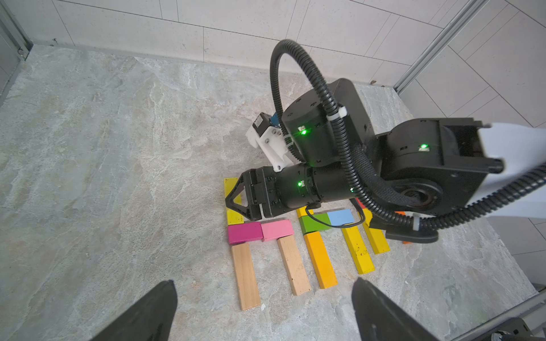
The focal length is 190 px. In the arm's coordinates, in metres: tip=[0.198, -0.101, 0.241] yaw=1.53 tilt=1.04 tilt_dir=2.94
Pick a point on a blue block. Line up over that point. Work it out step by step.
Blue block: at (340, 217)
Where the gripper would land: (224, 297)
Error right in the picture ≈ 0.223 m
Error up in the picture ≈ 0.135 m
Picture right, in the arm's axes = (cos(yaw), sin(yaw)) = (cos(1.53), sin(1.53)) = (0.041, 0.999)
Picture up, in the arm's axes = (-sin(yaw), cos(yaw)) = (-0.999, 0.041)
Move = error right × picture right + error up × picture up = 0.223 × (0.041, 0.999) + 0.135 × (-0.999, 0.041) = (-0.126, 0.228) m
Target = tip + move = (0.198, -0.101) + (-0.126, 0.228) = (0.072, 0.127) m
Distance to move = √((-0.126)² + 0.228²) = 0.260 m
Lined up before the move (within 0.02 m)? 0.260 ≥ 0.02, so no
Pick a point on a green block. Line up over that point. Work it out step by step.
Green block: at (310, 225)
Where the gripper would land: (224, 297)
Error right in the picture ≈ 0.152 m
Error up in the picture ≈ 0.113 m
Picture right, in the arm's axes = (cos(yaw), sin(yaw)) = (cos(1.53), sin(1.53)) = (0.041, 0.999)
Picture up, in the arm's axes = (-sin(yaw), cos(yaw)) = (-0.999, 0.041)
Move = error right × picture right + error up × picture up = 0.152 × (0.041, 0.999) + 0.113 × (-0.999, 0.041) = (-0.107, 0.156) m
Target = tip + move = (0.198, -0.101) + (-0.107, 0.156) = (0.091, 0.055) m
Distance to move = √((-0.107)² + 0.156²) = 0.189 m
Lined up before the move (within 0.02 m)? 0.189 ≥ 0.02, so no
